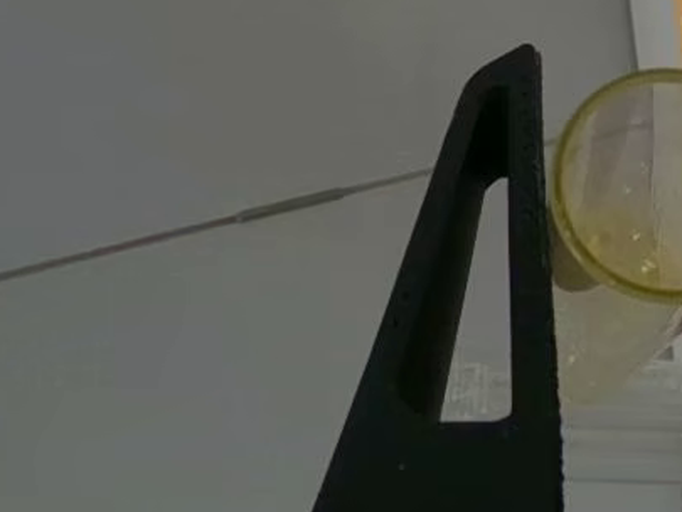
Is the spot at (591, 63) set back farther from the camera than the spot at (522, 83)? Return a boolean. True
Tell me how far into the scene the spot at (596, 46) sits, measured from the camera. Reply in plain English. The spot at (596, 46) sits 49.2 cm from the camera.
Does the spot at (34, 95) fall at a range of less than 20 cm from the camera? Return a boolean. False
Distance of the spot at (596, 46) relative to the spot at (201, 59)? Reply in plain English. From the spot at (201, 59) to the spot at (596, 46) it is 18.0 cm.
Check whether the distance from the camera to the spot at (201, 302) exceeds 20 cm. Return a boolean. True
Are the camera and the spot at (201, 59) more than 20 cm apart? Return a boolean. True
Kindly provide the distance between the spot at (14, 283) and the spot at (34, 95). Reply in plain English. The vector from the spot at (14, 283) to the spot at (34, 95) has a length of 7.5 cm.
